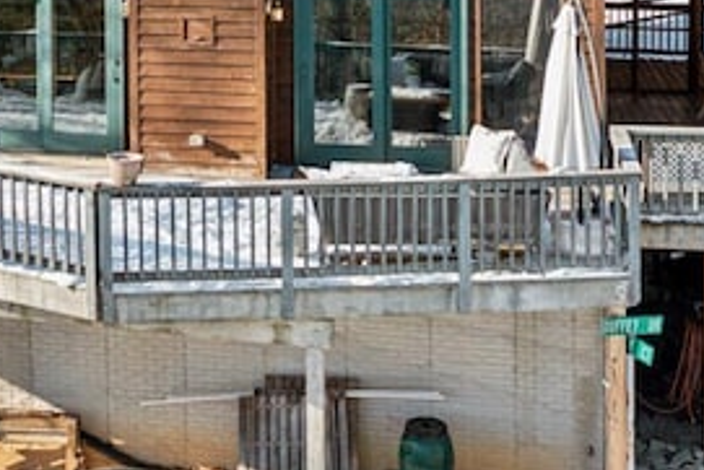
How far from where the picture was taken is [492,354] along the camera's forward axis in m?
14.5

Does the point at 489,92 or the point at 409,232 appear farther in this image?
the point at 489,92

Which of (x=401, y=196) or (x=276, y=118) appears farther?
(x=276, y=118)

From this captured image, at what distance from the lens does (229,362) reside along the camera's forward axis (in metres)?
14.7

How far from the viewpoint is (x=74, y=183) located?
11.0 meters

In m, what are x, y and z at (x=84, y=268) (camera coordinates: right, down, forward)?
(-1.95, 0.25, 11.34)

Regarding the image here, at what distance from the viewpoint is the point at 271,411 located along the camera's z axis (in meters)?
14.4

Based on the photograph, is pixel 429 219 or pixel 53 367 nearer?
pixel 429 219

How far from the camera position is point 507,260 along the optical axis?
11.8 metres

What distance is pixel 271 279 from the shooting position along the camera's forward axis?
11463 millimetres

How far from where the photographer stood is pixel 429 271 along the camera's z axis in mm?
11606

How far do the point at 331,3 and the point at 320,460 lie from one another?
15.7 feet

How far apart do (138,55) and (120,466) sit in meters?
3.95

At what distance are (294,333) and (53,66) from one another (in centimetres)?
484

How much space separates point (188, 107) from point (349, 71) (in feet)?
5.06

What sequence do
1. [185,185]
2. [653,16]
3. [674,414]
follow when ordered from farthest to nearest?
[653,16] → [674,414] → [185,185]

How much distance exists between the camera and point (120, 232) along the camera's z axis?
1261cm

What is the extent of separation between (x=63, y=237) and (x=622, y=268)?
4186 mm

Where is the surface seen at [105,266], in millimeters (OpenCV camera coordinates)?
(-1787, 225, 11264)

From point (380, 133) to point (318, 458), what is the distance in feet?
12.9

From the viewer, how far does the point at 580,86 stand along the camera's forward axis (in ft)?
42.3

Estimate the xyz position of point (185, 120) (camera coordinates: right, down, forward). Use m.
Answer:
(-1.55, -1.07, 14.49)

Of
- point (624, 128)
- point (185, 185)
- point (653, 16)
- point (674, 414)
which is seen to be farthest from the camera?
point (653, 16)
